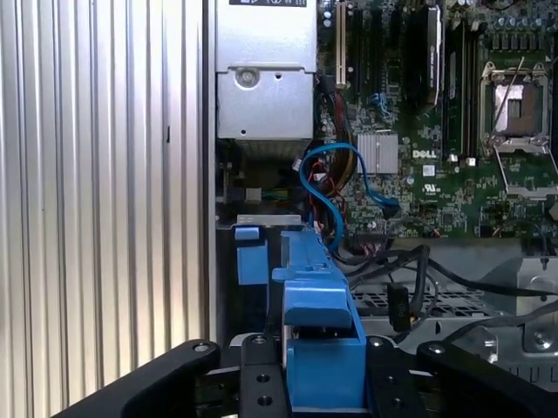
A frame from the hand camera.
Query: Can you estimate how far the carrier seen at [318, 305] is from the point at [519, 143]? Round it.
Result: 38 cm
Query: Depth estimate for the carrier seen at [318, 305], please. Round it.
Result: 11 cm
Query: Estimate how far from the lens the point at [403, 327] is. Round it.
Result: 18 cm
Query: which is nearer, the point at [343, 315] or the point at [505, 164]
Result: the point at [343, 315]
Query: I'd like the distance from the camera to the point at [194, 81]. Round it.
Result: 38 cm
